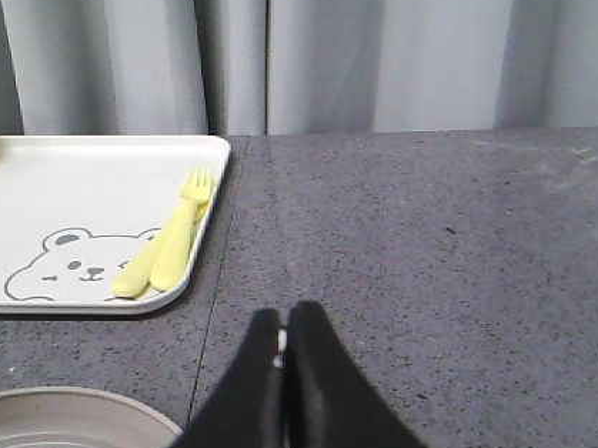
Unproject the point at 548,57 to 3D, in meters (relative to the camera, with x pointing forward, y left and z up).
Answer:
(0.699, -0.249, 0.166)

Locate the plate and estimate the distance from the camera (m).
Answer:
(74, 420), 0.359 m

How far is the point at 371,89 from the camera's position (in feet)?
2.346

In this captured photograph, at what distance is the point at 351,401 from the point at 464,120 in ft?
2.161

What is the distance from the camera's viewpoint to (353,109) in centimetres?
72.3

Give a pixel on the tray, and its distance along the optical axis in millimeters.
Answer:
[46, 200], 587 millimeters

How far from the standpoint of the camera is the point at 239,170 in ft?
2.094

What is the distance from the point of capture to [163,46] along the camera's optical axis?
26.06 inches

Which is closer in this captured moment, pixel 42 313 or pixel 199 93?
pixel 42 313

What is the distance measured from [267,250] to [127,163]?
0.200 m

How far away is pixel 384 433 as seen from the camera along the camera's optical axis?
0.078 m

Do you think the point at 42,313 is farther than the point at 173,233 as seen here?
No

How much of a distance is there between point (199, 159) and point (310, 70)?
0.142 metres

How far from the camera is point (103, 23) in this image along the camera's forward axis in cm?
67.6

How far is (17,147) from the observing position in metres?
0.680

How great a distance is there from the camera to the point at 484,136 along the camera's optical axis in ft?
2.268

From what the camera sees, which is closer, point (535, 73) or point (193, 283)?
point (193, 283)

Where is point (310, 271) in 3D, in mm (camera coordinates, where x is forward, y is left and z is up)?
(495, -8, -33)

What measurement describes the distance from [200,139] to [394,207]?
20.6 cm
